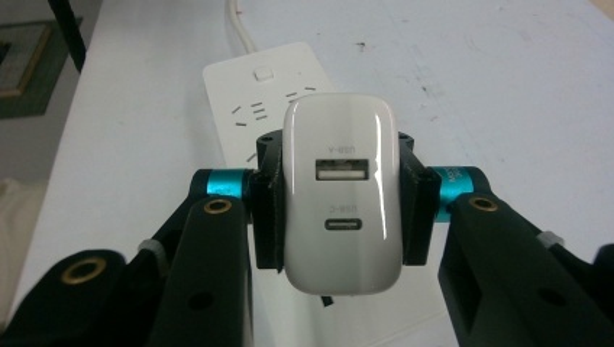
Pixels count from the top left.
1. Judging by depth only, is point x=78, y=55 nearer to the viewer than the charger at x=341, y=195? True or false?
False.
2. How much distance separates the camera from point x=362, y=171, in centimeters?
9.7 centimeters.
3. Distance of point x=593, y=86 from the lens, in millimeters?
258 millimeters.
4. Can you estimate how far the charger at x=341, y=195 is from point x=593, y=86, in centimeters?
28.9 centimeters.
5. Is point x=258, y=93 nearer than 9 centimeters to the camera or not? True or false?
False.
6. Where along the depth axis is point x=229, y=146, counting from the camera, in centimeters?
19.7 centimeters.
